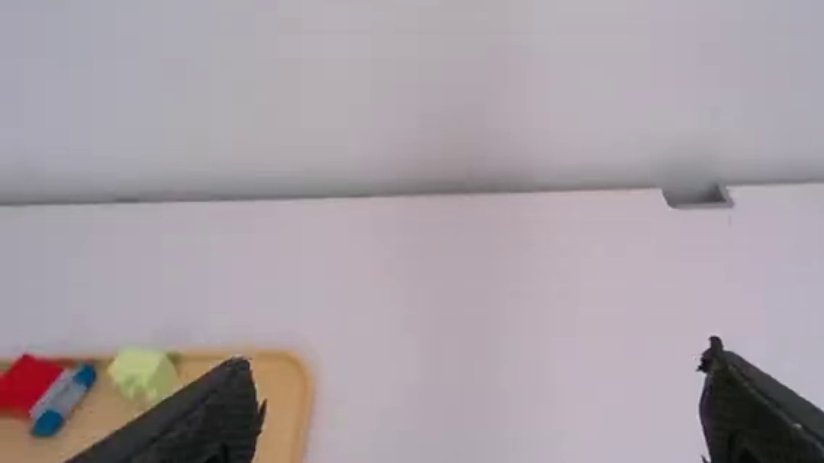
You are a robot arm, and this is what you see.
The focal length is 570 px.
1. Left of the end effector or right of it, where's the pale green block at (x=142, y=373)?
Left.
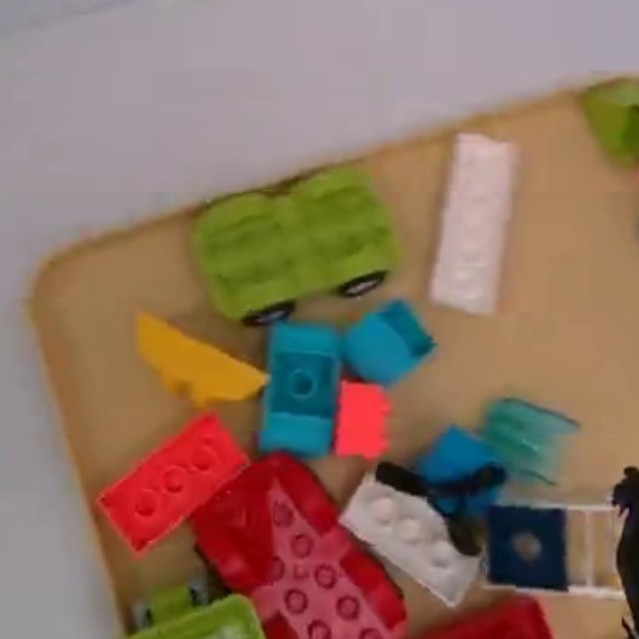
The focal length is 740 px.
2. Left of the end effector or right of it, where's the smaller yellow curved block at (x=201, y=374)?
Left.
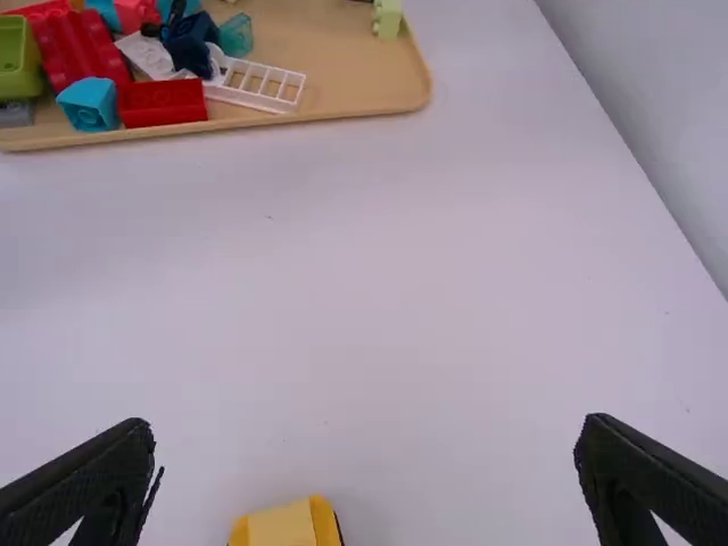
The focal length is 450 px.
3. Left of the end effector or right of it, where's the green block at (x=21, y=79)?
Left.
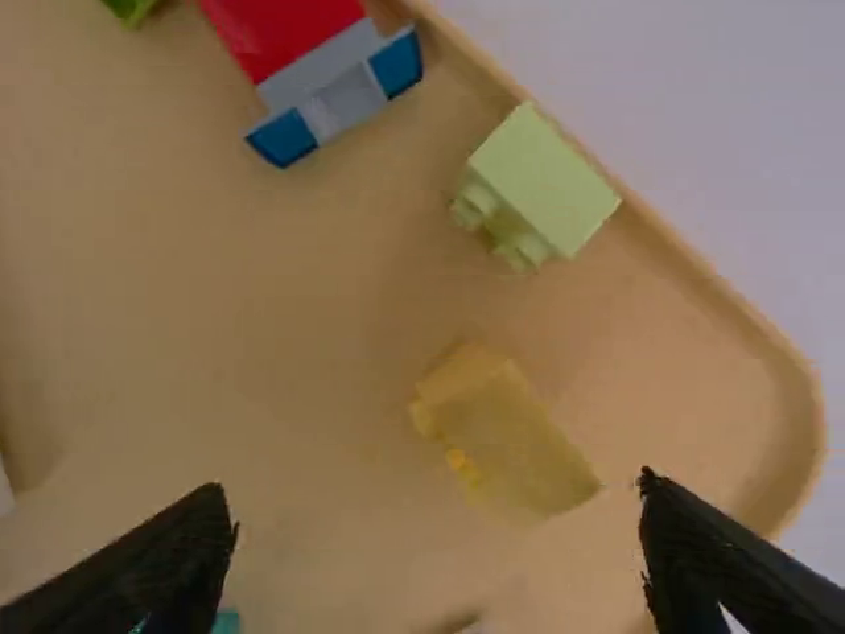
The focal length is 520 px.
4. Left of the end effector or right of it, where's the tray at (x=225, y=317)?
Left.
